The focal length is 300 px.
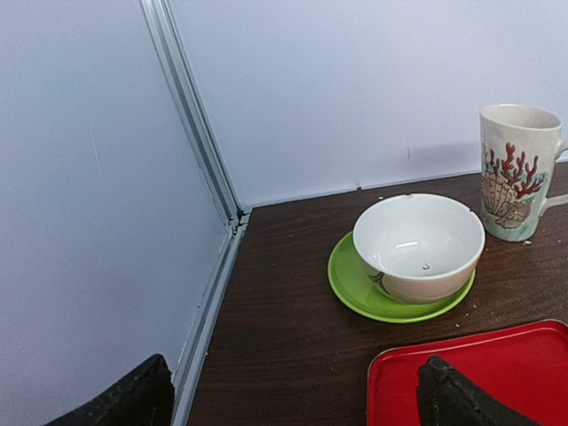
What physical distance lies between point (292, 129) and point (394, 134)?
0.158m

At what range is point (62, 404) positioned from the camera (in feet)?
0.459

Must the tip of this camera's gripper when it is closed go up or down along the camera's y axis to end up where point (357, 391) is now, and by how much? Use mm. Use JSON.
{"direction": "down", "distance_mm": 79}

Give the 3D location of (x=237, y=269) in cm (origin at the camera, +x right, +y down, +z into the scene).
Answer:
(-6.7, 6.0, 36.7)

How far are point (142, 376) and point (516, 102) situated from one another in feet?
1.842

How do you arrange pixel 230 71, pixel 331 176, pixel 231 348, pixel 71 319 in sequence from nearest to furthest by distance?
pixel 71 319 → pixel 231 348 → pixel 230 71 → pixel 331 176

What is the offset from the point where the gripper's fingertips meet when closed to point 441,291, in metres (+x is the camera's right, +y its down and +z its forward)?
(0.115, 0.001, 0.113)

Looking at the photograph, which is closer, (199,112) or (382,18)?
(382,18)

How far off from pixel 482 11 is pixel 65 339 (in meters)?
0.612

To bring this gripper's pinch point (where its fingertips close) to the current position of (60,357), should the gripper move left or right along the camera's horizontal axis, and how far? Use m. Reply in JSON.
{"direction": "left", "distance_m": 0.166}

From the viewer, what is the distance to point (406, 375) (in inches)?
7.89

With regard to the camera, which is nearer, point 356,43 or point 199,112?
point 356,43

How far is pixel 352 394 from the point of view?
20.2cm

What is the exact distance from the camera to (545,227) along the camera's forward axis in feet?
0.907

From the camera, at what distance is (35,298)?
149mm

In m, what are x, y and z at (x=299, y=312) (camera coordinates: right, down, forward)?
(0.008, 0.090, 0.286)

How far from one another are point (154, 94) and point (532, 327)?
1.596ft

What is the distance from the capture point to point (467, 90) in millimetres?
373

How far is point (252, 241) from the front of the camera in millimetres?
411

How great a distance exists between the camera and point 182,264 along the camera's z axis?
1.131 ft

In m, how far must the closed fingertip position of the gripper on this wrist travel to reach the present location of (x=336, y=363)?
0.156

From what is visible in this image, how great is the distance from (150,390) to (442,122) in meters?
0.481

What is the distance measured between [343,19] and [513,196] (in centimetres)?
31.3

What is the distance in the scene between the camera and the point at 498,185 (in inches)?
10.16

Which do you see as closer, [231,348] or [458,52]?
[231,348]

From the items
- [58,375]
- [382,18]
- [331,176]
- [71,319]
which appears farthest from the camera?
[331,176]

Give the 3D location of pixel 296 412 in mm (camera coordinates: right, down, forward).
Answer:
(4, 148, 200)
